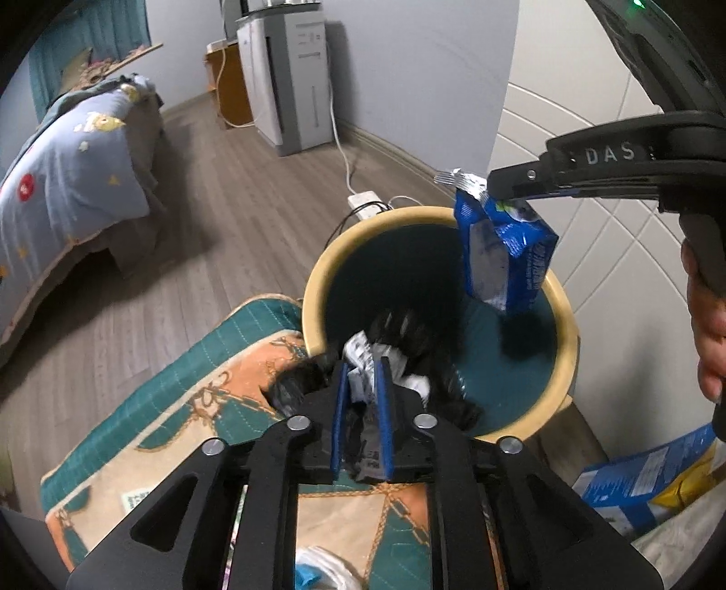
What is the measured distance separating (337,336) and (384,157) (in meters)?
0.787

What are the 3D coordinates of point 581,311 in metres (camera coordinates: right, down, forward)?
(0.338, 0.018, 0.337)

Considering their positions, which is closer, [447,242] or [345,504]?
[345,504]

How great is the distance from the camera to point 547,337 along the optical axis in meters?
0.237

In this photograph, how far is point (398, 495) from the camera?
0.164 metres

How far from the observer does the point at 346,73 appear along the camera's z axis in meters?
0.752

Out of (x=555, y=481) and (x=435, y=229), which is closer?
(x=555, y=481)

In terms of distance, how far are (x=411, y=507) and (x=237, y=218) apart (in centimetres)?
78.9

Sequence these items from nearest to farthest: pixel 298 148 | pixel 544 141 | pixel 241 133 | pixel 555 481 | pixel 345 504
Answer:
pixel 555 481 < pixel 345 504 < pixel 544 141 < pixel 298 148 < pixel 241 133

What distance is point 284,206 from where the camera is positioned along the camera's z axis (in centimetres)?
73.9

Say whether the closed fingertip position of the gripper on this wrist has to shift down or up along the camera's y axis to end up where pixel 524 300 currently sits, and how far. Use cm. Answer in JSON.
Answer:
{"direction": "up", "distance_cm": 3.4}

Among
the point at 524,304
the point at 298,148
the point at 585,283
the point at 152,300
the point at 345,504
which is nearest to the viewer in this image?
the point at 345,504

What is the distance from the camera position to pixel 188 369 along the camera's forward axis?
0.687ft

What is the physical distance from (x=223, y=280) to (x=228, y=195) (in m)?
0.380

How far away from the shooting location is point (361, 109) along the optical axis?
81.9 cm

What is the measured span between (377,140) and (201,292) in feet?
2.362

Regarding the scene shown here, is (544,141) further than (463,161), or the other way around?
(463,161)

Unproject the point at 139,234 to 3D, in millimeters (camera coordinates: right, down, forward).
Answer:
(-640, -186, 594)

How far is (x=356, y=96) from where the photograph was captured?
0.796 m

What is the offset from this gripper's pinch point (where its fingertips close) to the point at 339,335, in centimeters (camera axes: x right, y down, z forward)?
(-2.2, -0.2, 12.6)

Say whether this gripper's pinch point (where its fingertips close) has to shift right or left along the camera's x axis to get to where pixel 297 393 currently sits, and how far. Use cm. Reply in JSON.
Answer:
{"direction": "left", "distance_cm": 3.3}

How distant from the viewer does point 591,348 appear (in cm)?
33.5

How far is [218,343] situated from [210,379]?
0.111ft

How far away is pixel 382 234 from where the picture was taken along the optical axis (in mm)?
293

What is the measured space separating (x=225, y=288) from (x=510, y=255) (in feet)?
1.927

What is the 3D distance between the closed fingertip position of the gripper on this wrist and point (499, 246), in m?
0.113

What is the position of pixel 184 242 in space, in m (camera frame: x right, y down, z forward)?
(-0.517, -0.166, 0.677)
